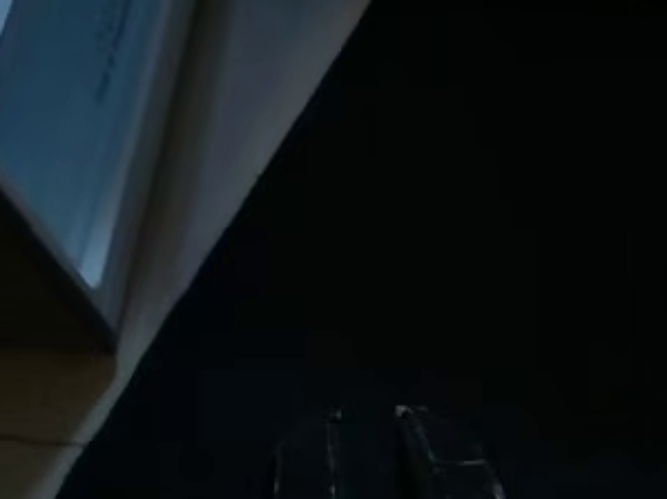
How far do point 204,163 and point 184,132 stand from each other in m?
0.043

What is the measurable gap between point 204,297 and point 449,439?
0.736 meters

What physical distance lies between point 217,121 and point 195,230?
0.121 meters

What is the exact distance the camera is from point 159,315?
813 mm

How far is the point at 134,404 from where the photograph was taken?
77.3 cm

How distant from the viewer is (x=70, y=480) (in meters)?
0.753

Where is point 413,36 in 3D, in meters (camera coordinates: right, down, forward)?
(0.080, -0.210, 0.927)

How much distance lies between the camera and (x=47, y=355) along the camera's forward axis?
0.800 metres

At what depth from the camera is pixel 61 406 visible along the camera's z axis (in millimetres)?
791

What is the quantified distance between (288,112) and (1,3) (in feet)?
1.204

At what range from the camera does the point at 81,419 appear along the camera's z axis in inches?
30.83

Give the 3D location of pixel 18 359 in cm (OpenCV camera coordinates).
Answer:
(-28.7, 10.1, 81.0)

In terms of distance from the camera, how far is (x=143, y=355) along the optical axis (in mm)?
794

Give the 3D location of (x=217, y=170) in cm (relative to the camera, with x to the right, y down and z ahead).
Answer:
(-11.1, -7.4, 87.6)

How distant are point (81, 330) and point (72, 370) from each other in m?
0.084

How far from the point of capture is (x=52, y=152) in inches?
25.69

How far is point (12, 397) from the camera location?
801 millimetres

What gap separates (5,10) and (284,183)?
342 millimetres
